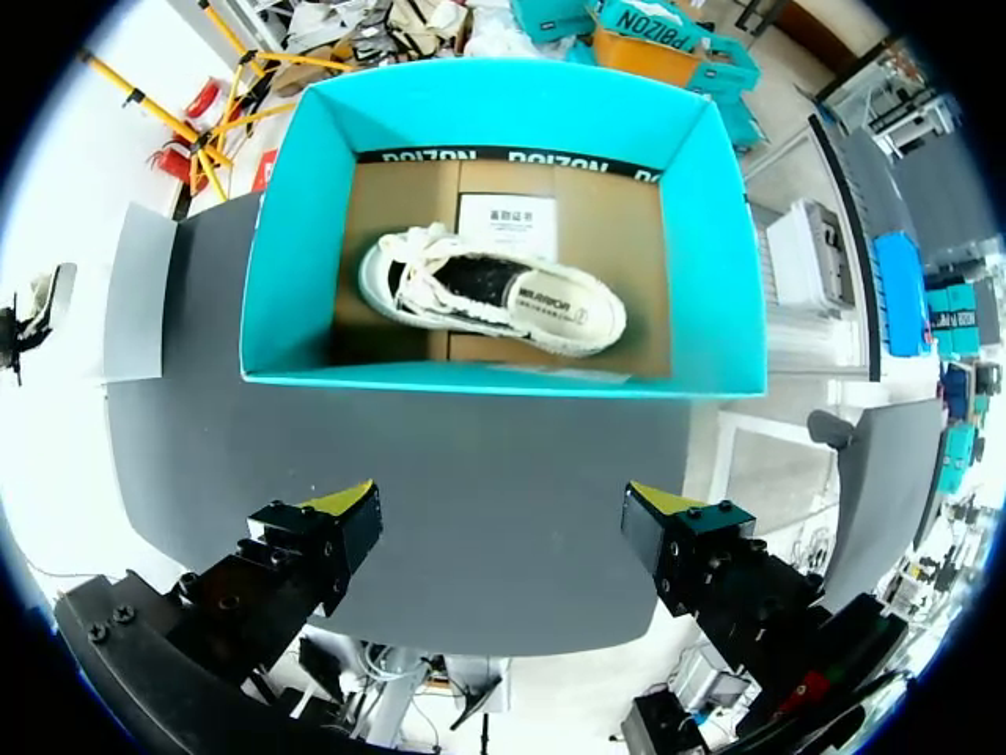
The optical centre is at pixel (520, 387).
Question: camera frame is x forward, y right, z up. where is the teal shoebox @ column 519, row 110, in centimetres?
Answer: 25.4, 1.5, 26.0

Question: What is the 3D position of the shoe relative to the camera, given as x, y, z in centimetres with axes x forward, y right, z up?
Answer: 25.6, -5.8, 7.3

